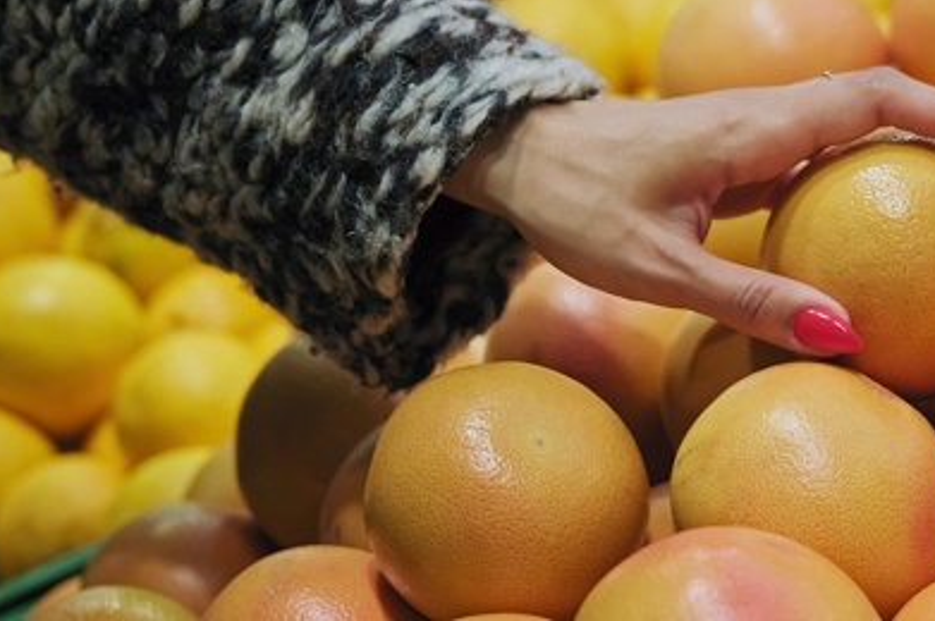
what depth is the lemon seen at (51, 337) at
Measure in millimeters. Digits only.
1223
